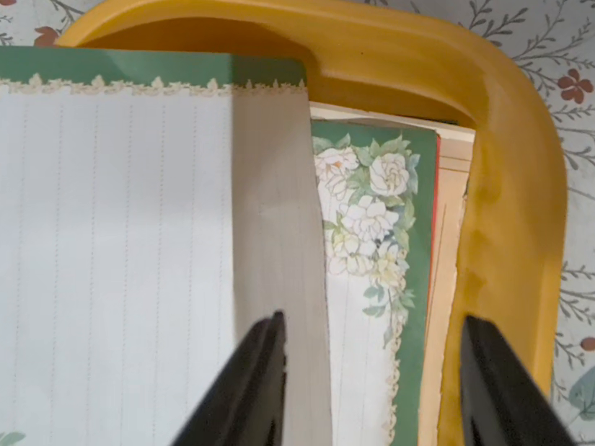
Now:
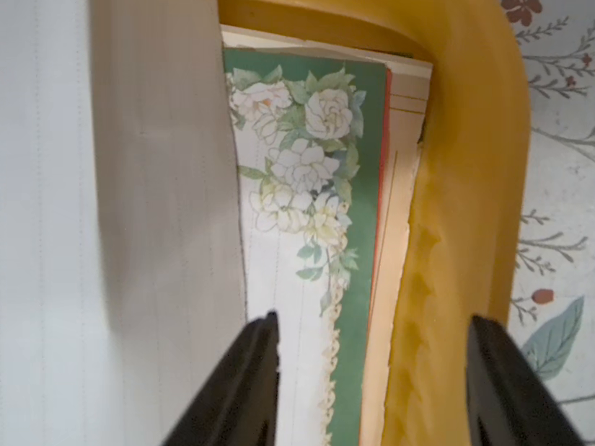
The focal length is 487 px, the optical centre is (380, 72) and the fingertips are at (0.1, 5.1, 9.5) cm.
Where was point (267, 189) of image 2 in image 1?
[338, 238]
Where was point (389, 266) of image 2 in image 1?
[440, 304]
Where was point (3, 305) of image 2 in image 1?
[160, 354]
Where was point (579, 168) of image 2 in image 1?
out of view
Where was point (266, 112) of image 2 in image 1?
[337, 173]
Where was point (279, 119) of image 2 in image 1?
[348, 178]
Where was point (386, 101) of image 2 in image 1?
[437, 162]
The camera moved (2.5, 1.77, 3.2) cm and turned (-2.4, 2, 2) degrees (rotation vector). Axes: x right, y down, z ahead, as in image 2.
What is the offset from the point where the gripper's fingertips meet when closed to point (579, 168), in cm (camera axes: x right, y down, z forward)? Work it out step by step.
In image 1: out of view, so can't triangulate
Depth by eye ≈ 19.1 cm
Right of the camera ≈ 7.8 cm
Down from the camera ≈ 3.5 cm
From the fingertips = (right, down, depth) − fingertips = (7.8, 3.5, 19.1) − (0.1, 5.1, 9.5) = (7.7, -1.6, 9.6) cm
Between the fingers? no
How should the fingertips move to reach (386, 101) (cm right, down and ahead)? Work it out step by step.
In image 1: (437, 162)
Lens distortion: small
Corrected for the turn = (437, 162) rotated by (2.4, -2, -2) degrees = (422, 139)
Shift in y = 139 − 101 = 38 px
Pixels from centre = 139 − 72 = 67 px
Depth = (focal length × move down − pixels from centre × move ahead) / shift = (487 × 1.77 − 67 × 3.2) / 38 = (861.99 − 214.4) / 38 = 647.59 / 38 = 17.0 cm
Right of the camera = (x − centre x) × depth / focal length = (386 − 380) × 17.0 / 487 = 0.2 cm
Down from the camera = (y − centre y) × depth / focal length = (101 − 72) × 17.0 / 487 = 1.0 cm
From the fingertips = (right, down, depth) − fingertips = (0.2, 1.0, 17.0) − (0.1, 5.1, 9.5) = (0.1, -4.1, 7.5) cm
Between the fingers? no
